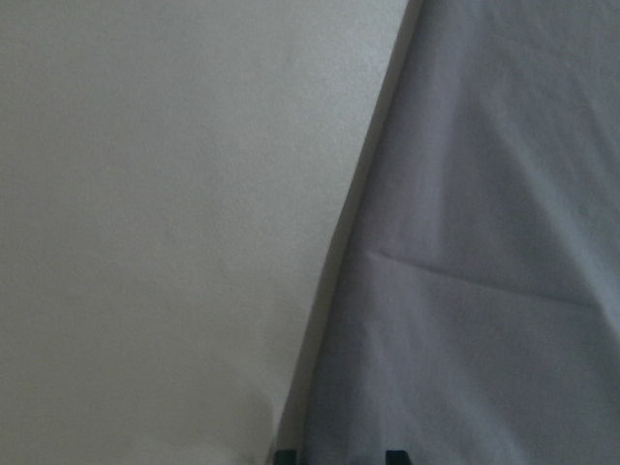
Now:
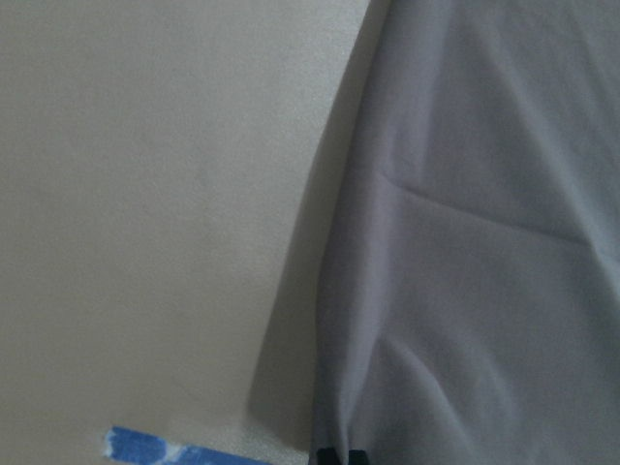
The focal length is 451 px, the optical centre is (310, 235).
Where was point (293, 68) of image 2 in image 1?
[307, 156]
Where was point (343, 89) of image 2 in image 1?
[355, 173]
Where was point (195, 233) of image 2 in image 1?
[214, 324]
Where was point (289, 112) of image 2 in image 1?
[303, 200]
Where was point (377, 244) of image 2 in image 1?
[391, 323]
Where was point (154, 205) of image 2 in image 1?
[175, 300]
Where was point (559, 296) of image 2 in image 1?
[572, 361]
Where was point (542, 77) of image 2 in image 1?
[549, 146]
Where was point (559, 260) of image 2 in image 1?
[571, 324]
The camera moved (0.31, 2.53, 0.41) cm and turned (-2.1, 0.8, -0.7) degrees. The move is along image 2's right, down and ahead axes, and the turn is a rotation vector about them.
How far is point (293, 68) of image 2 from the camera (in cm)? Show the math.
In image 1: (307, 156)
Lens distortion: small
Corrected for the turn = (307, 156) rotated by (2.1, -0.8, 0.7) degrees = (302, 139)
Shift in y = 139 − 68 = 71 px
Pixels from centre = 139 − 235 = -96 px
Depth = (focal length × move down − pixels from centre × move ahead) / shift = (451 × 2.53 − (-96) × 0.41) / 71 = (1141.03 − (-39.36)) / 71 = 1180.39 / 71 = 16.6 cm
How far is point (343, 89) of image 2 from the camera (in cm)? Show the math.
In image 1: (355, 173)
Lens distortion: small
Corrected for the turn = (355, 173) rotated by (2.1, -0.8, 0.7) degrees = (350, 157)
Shift in y = 157 − 89 = 68 px
Pixels from centre = 157 − 235 = -78 px
Depth = (focal length × move down − pixels from centre × move ahead) / shift = (451 × 2.53 − (-78) × 0.41) / 68 = (1141.03 − (-31.98)) / 68 = 1173.01 / 68 = 17.3 cm
